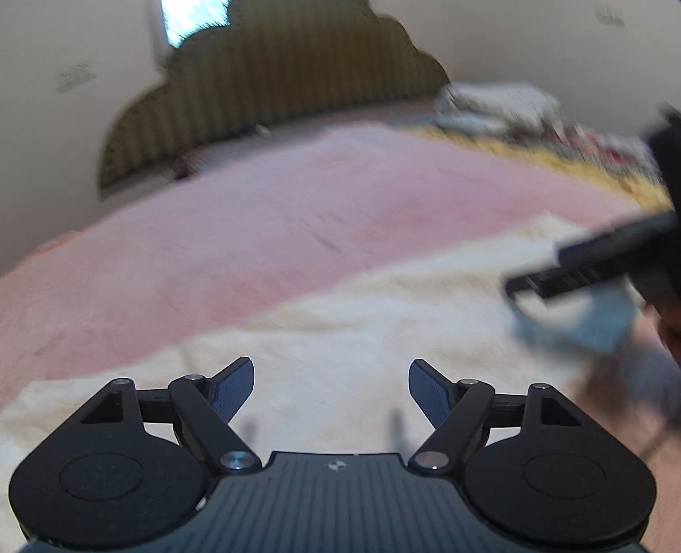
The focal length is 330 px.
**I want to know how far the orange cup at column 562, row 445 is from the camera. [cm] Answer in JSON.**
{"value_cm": null}

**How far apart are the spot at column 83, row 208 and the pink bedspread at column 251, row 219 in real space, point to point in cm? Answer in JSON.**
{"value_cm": 124.4}

